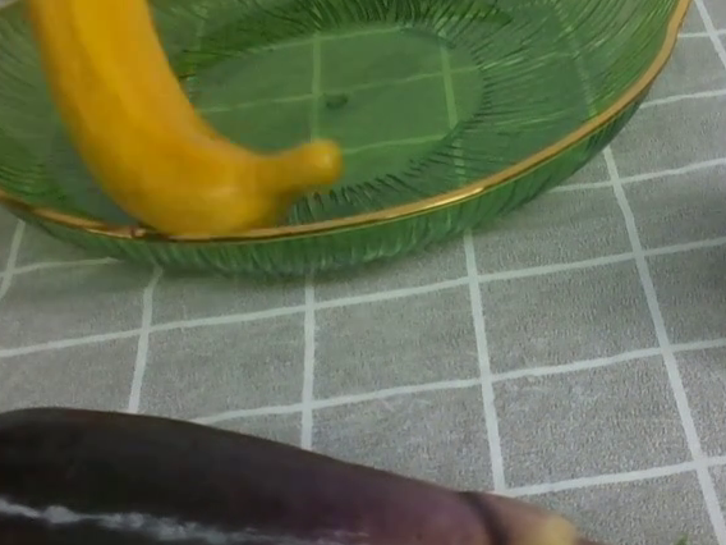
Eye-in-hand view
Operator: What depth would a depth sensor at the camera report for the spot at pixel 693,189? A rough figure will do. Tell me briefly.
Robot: 35 centimeters.
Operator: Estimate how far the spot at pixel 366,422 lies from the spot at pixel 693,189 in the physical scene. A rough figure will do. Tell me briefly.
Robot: Straight line: 13 centimeters.
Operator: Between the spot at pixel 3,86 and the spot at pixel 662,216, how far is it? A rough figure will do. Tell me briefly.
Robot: They're about 23 centimeters apart.
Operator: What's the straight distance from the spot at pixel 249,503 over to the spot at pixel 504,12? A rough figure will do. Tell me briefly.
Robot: Approximately 26 centimeters.
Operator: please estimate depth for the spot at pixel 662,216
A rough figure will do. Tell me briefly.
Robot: The camera is 34 centimeters from the spot at pixel 662,216.
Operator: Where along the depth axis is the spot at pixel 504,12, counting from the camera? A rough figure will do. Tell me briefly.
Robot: 44 centimeters.
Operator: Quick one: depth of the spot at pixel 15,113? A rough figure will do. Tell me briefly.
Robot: Estimated at 41 centimeters.
